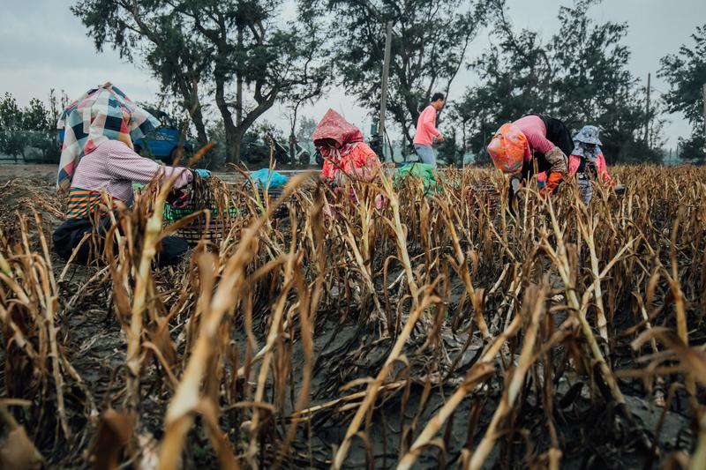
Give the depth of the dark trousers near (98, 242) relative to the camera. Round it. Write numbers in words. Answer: three hundred fifteen centimetres
